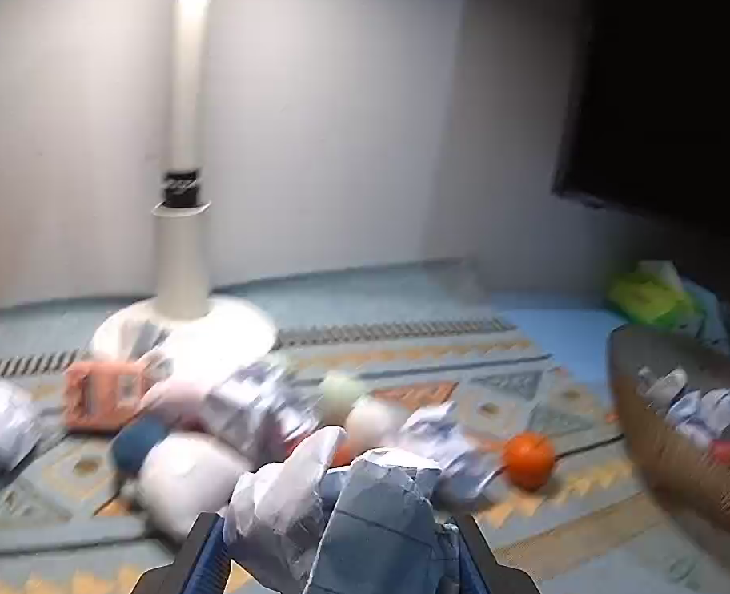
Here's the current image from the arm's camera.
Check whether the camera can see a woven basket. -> yes
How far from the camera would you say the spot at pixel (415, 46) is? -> 18.7 inches
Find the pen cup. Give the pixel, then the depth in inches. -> I don't see a pen cup.
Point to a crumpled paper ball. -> (354, 568)
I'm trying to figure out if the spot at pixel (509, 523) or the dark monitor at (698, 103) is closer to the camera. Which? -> the spot at pixel (509, 523)
